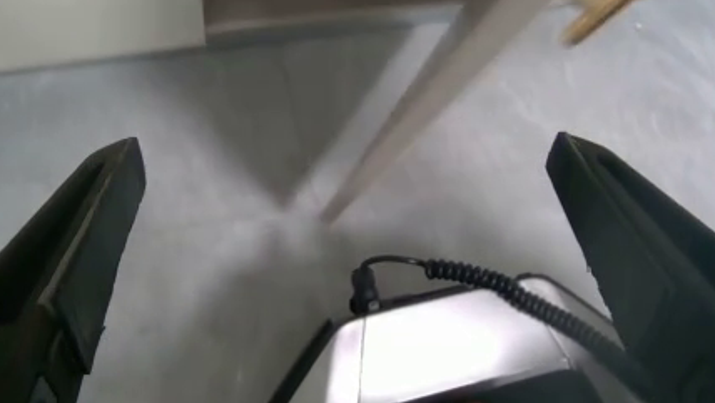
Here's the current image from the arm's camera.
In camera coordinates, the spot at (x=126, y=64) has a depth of 78 cm.
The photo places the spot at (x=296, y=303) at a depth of 77 cm.
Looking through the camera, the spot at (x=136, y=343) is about 71 cm away.
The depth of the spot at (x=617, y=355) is 58 cm.
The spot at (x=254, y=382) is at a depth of 73 cm.
